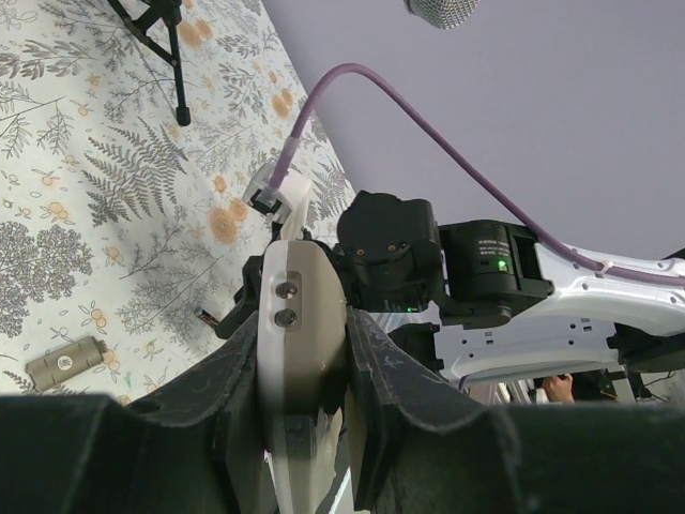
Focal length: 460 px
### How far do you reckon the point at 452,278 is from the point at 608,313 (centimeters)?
16.2 cm.

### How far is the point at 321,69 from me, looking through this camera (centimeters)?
82.4 cm.

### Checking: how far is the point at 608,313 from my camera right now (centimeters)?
41.6 cm.

